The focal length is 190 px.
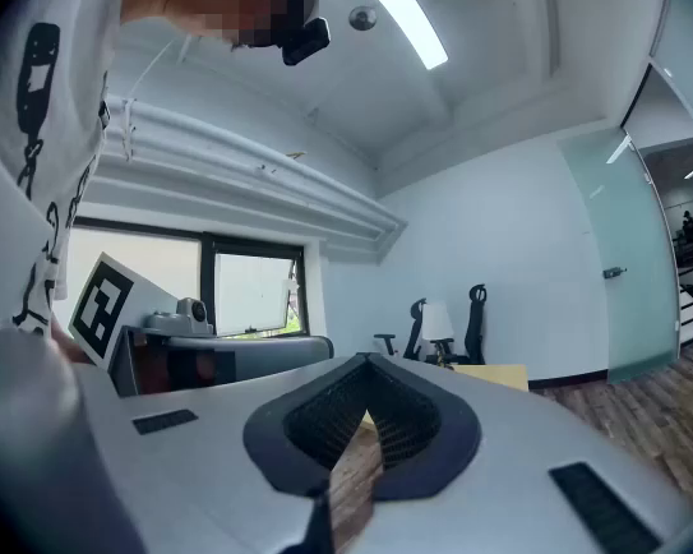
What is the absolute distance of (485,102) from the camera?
1423 mm

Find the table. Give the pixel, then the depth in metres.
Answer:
(503, 377), 0.652 metres

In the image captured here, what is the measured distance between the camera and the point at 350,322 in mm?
1945

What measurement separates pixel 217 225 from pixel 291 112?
149.9 cm

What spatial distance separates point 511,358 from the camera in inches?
54.67

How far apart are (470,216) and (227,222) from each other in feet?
7.08

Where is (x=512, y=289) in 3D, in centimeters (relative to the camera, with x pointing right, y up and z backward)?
(151.0, -13.9, -140.8)

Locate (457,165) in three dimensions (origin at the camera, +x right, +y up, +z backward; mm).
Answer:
(1214, 1231, -1718)

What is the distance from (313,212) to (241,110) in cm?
118.5

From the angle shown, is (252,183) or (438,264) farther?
(438,264)

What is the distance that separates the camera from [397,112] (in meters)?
1.86

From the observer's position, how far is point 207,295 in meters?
1.29

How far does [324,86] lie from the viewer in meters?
1.43

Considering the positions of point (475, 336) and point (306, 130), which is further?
point (306, 130)

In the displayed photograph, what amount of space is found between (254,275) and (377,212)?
1321mm

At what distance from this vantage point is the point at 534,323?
1.26 metres

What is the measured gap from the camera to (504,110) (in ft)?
4.26

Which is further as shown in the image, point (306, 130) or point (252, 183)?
point (306, 130)
